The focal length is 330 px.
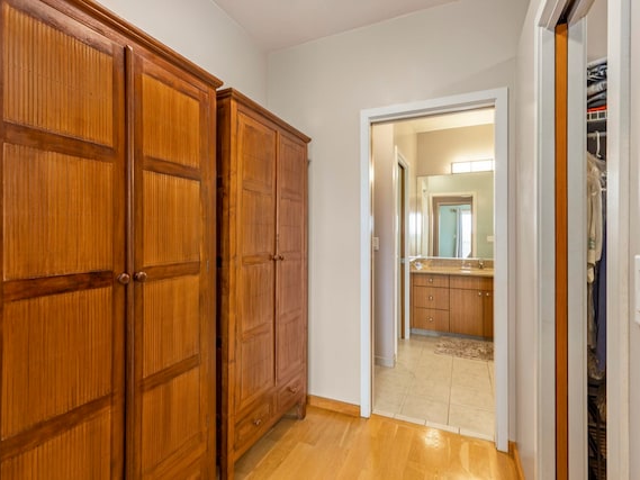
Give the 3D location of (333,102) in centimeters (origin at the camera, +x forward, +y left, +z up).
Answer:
(240, -10, 100)

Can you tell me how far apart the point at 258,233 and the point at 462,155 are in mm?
3503

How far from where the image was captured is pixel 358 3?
2.07 meters

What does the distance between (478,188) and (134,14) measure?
3.97 metres

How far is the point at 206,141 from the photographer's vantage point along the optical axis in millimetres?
1428

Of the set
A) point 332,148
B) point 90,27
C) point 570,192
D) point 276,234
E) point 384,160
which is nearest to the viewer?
point 90,27

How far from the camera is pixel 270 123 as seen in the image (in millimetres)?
1905

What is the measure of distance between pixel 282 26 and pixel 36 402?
2438 millimetres

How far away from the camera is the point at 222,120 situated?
1.61 metres

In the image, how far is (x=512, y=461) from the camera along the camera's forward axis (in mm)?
1865

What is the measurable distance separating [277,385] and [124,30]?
184cm

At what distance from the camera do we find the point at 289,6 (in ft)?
6.86

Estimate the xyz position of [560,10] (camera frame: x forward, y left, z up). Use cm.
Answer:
(117, -85, 81)

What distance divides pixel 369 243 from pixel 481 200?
2.61 m

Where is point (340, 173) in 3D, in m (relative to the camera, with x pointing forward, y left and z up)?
(2.38, -0.14, 0.48)

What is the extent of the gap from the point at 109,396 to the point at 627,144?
1489 millimetres

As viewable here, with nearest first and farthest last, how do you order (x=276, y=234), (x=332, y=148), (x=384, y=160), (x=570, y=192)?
(x=570, y=192) < (x=276, y=234) < (x=332, y=148) < (x=384, y=160)

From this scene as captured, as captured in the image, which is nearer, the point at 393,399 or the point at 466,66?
the point at 466,66

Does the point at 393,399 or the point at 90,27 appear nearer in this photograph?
the point at 90,27

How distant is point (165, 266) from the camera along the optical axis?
124 cm

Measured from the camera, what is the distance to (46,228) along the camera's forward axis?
885 mm

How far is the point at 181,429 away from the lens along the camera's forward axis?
51.8 inches

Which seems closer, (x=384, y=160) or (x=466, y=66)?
(x=466, y=66)
